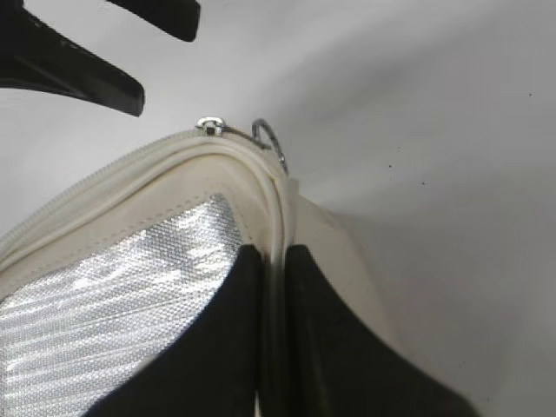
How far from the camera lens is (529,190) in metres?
0.205

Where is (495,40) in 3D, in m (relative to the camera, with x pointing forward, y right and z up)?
(0.229, 0.115, 0.081)

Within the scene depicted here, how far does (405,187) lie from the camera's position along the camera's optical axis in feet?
0.746

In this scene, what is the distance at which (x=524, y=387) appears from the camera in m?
0.185

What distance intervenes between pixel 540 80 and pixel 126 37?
0.292 m

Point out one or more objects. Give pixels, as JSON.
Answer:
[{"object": "zipper", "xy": [104, 178]}]

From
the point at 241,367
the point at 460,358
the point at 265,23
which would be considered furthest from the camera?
the point at 265,23

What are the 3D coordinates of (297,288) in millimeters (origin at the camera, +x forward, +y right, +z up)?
(93, 4, -21)

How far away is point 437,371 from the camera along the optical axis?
199 mm

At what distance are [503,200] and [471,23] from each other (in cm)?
10.1

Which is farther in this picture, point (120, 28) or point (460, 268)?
point (120, 28)

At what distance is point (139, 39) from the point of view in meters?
0.338

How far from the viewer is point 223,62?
0.979 ft

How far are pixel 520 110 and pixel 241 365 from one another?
0.207 metres

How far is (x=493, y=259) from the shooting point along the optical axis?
0.203 metres

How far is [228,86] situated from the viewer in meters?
0.292

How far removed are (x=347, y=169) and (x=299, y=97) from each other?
2.32 inches

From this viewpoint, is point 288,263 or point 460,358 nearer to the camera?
point 288,263
